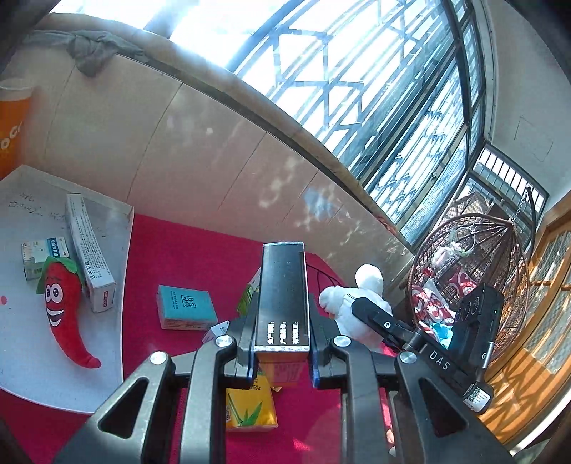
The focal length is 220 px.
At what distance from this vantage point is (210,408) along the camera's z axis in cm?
4.5

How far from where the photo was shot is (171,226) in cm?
39.8

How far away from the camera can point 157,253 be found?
317 millimetres

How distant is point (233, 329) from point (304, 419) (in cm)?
24.4

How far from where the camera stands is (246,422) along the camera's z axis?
16.0cm

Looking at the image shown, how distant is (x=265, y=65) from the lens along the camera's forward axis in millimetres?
491

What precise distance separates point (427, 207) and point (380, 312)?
2170mm

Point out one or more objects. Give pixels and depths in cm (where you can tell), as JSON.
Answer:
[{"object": "long silver box", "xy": [283, 296], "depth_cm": 9.1}, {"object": "green packet", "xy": [246, 299]}, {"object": "red table", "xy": [192, 253], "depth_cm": 37.7}, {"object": "small box", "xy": [43, 253]}, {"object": "yellow box", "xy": [250, 407], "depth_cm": 17.8}, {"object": "long white box", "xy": [91, 257]}]

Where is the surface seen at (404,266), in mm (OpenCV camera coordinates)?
(1267, 259, 2041)

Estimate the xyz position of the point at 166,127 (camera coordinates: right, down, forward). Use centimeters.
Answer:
(-19.4, -19.1, 29.3)

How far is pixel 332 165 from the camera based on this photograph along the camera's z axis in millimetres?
628

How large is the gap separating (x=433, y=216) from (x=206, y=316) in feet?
8.03

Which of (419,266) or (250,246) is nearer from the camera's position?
(250,246)

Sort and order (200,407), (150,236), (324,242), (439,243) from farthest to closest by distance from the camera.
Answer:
(439,243) → (324,242) → (150,236) → (200,407)

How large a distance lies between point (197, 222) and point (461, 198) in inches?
101.80

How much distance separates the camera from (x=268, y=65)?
19.61 inches

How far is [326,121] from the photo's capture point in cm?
73.2
